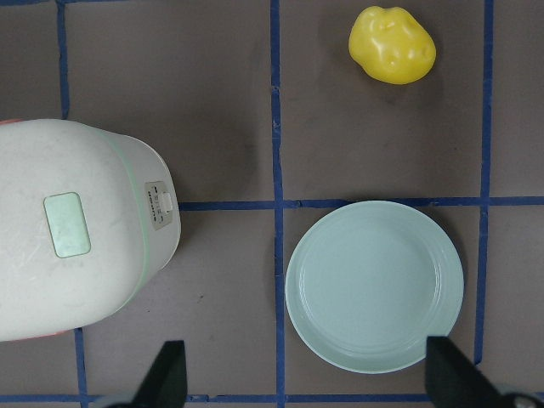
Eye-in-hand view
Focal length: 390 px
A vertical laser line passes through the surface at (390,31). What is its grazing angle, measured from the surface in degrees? 84
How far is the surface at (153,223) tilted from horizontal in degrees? 87
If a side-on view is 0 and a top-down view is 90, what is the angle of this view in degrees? 84
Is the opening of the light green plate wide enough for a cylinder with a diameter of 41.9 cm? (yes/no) no
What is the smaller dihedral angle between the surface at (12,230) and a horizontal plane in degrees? 2
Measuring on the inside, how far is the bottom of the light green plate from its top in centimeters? 1.4
